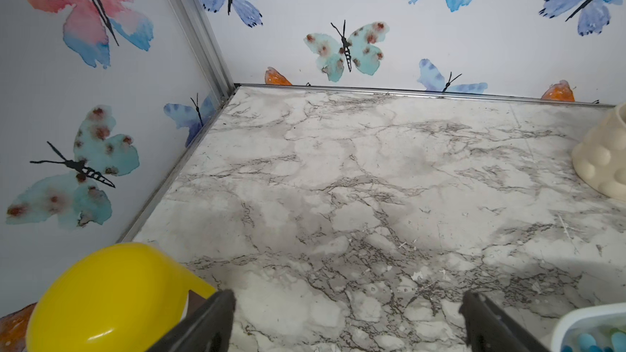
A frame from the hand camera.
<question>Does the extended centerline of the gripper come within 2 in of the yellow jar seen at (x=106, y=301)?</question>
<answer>No</answer>
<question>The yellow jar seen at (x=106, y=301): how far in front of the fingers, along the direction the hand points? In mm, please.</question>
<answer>32 mm</answer>
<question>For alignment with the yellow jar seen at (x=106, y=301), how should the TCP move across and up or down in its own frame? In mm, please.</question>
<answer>Left: 143 mm and down: 45 mm</answer>
